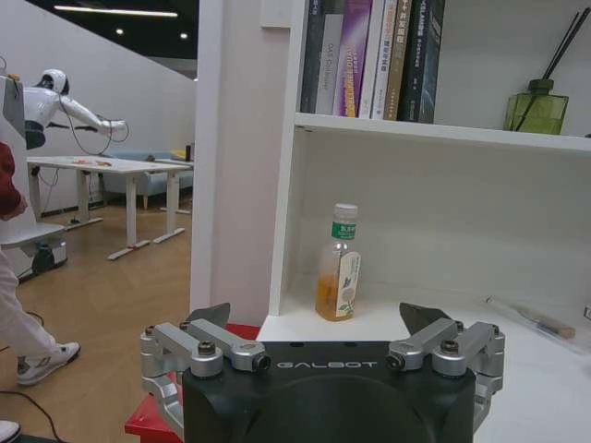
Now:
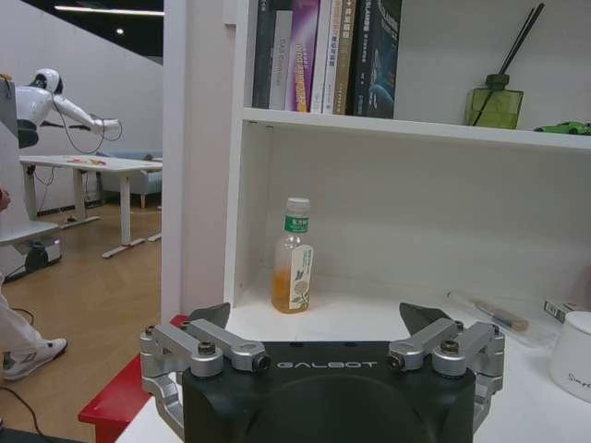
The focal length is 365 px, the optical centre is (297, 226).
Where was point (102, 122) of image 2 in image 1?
[110, 123]
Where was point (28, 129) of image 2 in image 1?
[35, 130]
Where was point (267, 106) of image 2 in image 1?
[314, 111]
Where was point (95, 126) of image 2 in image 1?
[102, 128]
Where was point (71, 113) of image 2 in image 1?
[79, 114]
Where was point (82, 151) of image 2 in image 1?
[89, 153]
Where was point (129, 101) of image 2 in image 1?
[132, 101]
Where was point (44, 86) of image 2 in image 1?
[51, 86]
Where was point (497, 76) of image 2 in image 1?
[541, 81]
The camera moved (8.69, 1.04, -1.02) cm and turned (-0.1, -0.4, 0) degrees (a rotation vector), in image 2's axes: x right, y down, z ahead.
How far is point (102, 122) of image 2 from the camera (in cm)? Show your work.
In image 1: (110, 123)
Lens distortion: small
Corrected for the turn = (110, 123) rotated by (0.1, 0.4, 0) degrees = (113, 123)
Parallax in x = 113 − 102 = 11 px
Pixels from centre = 113 − 297 = -184 px
Depth = (focal length × move right − pixels from centre × move ahead) ÷ parallax = (365 × 8.69 − (-184) × (-1.02)) ÷ 11 = (3171.85 − 187.68) ÷ 11 = 2984.17 ÷ 11 = 271.3 cm
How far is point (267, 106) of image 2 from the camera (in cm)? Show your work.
In image 1: (314, 111)
Lens distortion: small
Corrected for the turn = (314, 111) rotated by (0.1, 0.4, 0) degrees = (317, 110)
Parallax in x = 317 − 267 = 50 px
Pixels from centre = 317 − 297 = 20 px
Depth = (focal length × move right − pixels from centre × move ahead) ÷ parallax = (365 × 8.69 − 20 × (-1.02)) ÷ 50 = (3171.85 − (-20.4)) ÷ 50 = 3192.25 ÷ 50 = 63.8 cm
